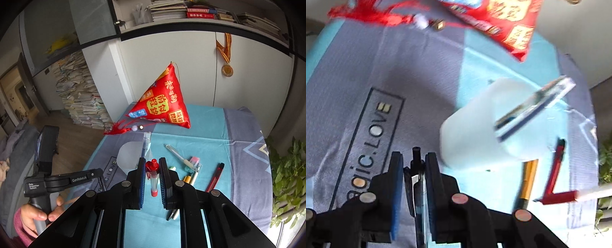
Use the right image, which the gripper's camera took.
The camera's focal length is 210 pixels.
how far away is the black pen seen at (420, 210) from the camera in this shot Answer: 134 mm
Check whether the distance from the camera to the cloth-covered table seen at (362, 55) exceeds 500 mm. Answer: no
please estimate depth for the translucent white pen cup seen at (486, 129) Answer: 153 mm
